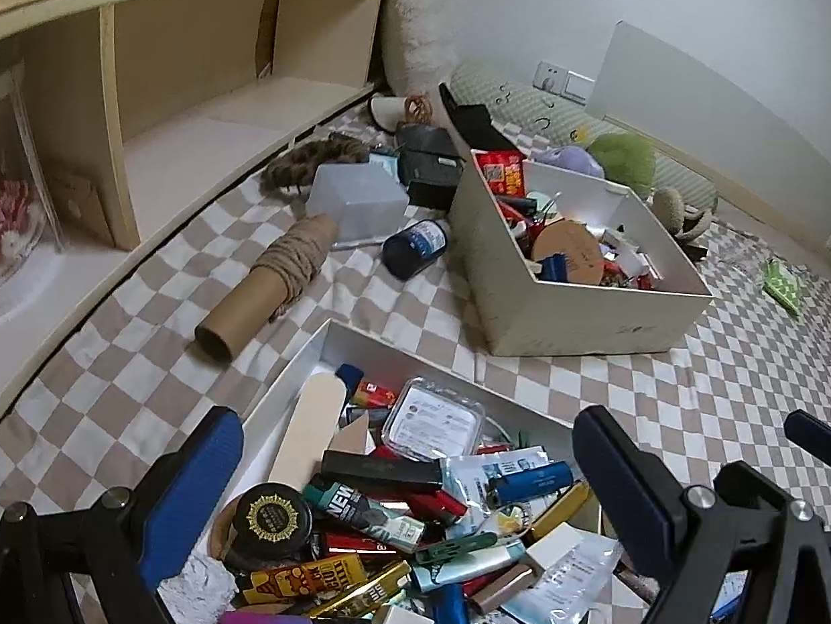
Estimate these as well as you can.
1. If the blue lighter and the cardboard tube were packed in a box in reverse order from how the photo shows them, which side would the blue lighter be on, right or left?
Left.
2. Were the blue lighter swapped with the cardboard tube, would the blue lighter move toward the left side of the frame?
Yes.
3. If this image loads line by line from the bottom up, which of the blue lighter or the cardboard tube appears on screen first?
The blue lighter.
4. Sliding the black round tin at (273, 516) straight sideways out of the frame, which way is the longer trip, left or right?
Right.
